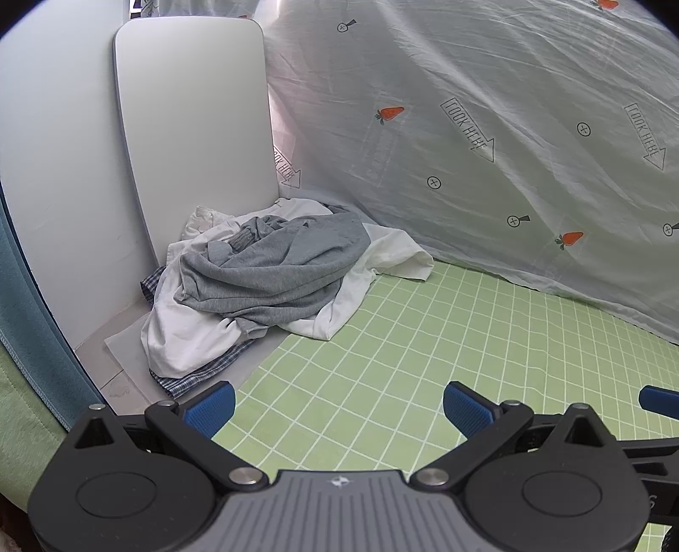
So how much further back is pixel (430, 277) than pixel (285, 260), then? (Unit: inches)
4.0 inches
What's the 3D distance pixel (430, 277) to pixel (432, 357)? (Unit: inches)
8.9 inches
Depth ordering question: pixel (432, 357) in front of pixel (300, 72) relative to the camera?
yes
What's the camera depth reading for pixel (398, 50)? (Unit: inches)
19.1 inches
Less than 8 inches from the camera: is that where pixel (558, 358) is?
no
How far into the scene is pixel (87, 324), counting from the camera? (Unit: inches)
19.3 inches
